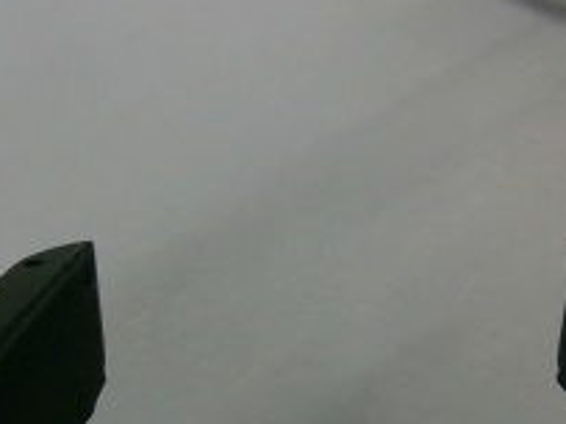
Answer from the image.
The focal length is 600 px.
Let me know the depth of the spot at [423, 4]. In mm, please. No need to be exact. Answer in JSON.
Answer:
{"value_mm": 237}
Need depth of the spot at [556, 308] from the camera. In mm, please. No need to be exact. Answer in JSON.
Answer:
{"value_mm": 162}
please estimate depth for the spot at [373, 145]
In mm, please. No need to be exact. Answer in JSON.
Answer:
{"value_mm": 200}
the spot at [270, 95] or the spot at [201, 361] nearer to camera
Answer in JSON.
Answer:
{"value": "spot at [201, 361]"}
